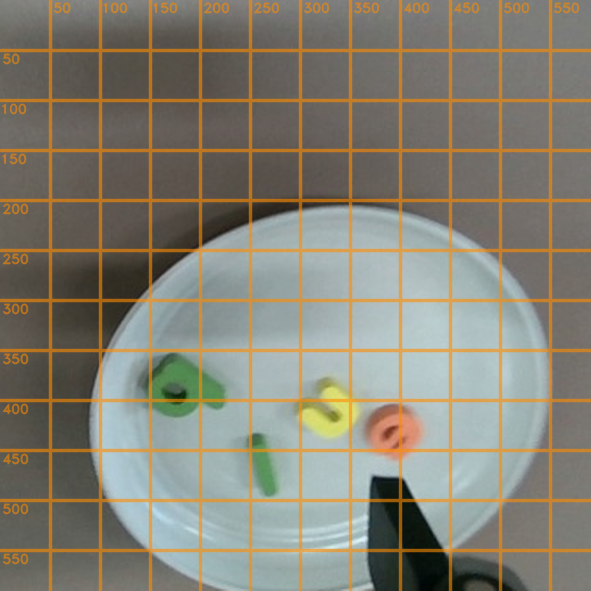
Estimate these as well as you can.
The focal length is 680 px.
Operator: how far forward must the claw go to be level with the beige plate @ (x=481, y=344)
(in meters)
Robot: Roughly 0.137 m
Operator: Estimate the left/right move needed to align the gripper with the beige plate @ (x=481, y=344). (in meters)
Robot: Right 0.128 m
